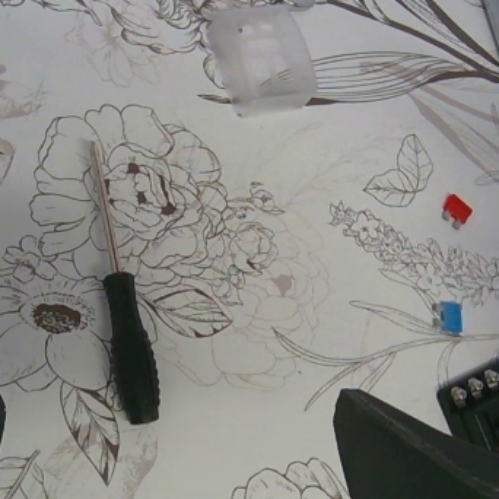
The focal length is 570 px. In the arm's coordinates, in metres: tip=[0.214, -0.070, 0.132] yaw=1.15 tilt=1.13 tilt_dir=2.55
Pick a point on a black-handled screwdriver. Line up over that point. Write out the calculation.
Black-handled screwdriver: pixel (133, 356)
Going straight down, the gripper lands at: (70, 427)
Gap right in the picture: about 0.027 m
Gap up in the picture: about 0.033 m
Picture right, in the arm's axes = (cos(yaw), sin(yaw)) = (cos(1.15), sin(1.15)) = (0.408, 0.913)
Picture up, in the arm's axes = (-sin(yaw), cos(yaw)) = (-0.913, 0.408)
Move = gap right * picture right + gap up * picture up = 0.027 * (0.408, 0.913) + 0.033 * (-0.913, 0.408) = (-0.019, 0.038) m
Goal = tip + move = (0.214, -0.070) + (-0.019, 0.038) = (0.195, -0.032) m
Distance to move = sqrt((-0.019)^2 + 0.038^2) = 0.042 m
Lined up before the move (within 0.02 m)? 0.042 >= 0.02, so no
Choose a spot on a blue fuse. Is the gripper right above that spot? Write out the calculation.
Blue fuse: pixel (447, 312)
Going straight down, the gripper lands at: (70, 427)
Gap right in the picture: about 0.232 m
Gap up in the picture: about 0.074 m
Picture right, in the arm's axes = (cos(yaw), sin(yaw)) = (cos(1.15), sin(1.15)) = (0.408, 0.913)
Picture up, in the arm's axes = (-sin(yaw), cos(yaw)) = (-0.913, 0.408)
Move = gap right * picture right + gap up * picture up = 0.232 * (0.408, 0.913) + 0.074 * (-0.913, 0.408) = (0.027, 0.242) m
Goal = tip + move = (0.214, -0.070) + (0.027, 0.242) = (0.241, 0.172) m
Distance to move = sqrt(0.027^2 + 0.242^2) = 0.244 m
Lined up (within 0.02 m)? 0.244 >= 0.02, so no
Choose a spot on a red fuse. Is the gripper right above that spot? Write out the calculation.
Red fuse: pixel (457, 210)
Going straight down, the gripper lands at: (70, 427)
Gap right in the picture: about 0.250 m
Gap up in the picture: about 0.146 m
Picture right, in the arm's axes = (cos(yaw), sin(yaw)) = (cos(1.15), sin(1.15)) = (0.408, 0.913)
Picture up, in the arm's axes = (-sin(yaw), cos(yaw)) = (-0.913, 0.408)
Move = gap right * picture right + gap up * picture up = 0.250 * (0.408, 0.913) + 0.146 * (-0.913, 0.408) = (-0.031, 0.288) m
Goal = tip + move = (0.214, -0.070) + (-0.031, 0.288) = (0.183, 0.218) m
Distance to move = sqrt((-0.031)^2 + 0.288^2) = 0.290 m
Lined up (within 0.02 m)? 0.290 >= 0.02, so no
